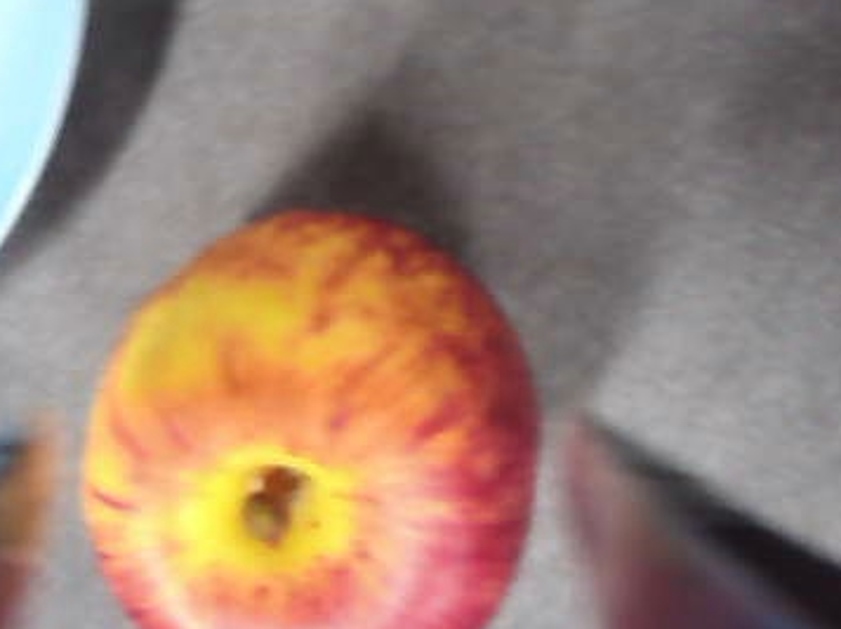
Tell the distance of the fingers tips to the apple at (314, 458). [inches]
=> About 0.1 in from the apple at (314, 458).
